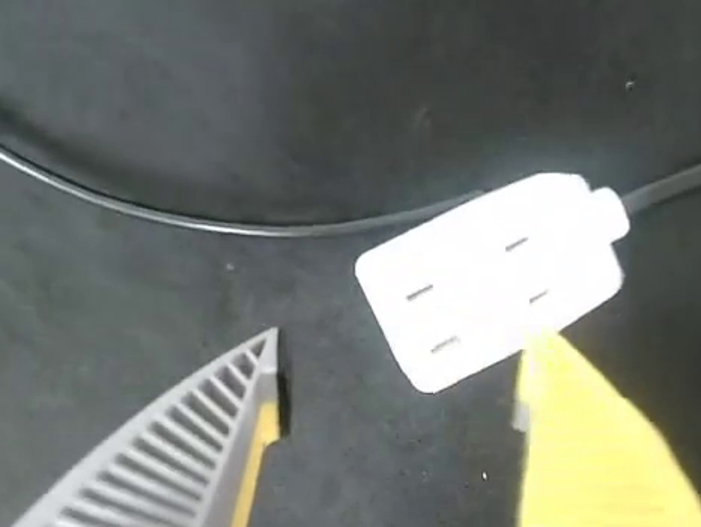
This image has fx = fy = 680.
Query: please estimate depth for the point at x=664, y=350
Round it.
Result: Roughly 6in from the viewpoint.
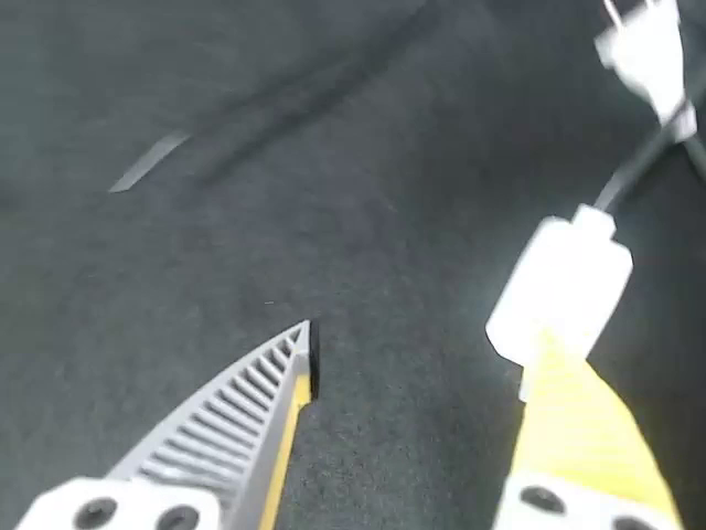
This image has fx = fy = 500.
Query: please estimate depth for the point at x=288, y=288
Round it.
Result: Roughly 8in from the viewpoint.
